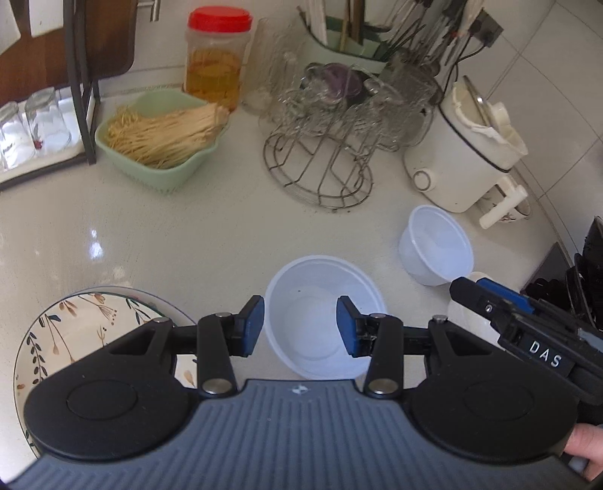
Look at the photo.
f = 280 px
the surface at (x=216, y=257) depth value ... 28.2 cm.
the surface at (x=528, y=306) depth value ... 16.6 cm.
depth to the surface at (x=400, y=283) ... 33.9 cm.
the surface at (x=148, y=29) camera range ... 29.1 cm.
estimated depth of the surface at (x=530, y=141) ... 69.6 cm.
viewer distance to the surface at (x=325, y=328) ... 27.8 cm.
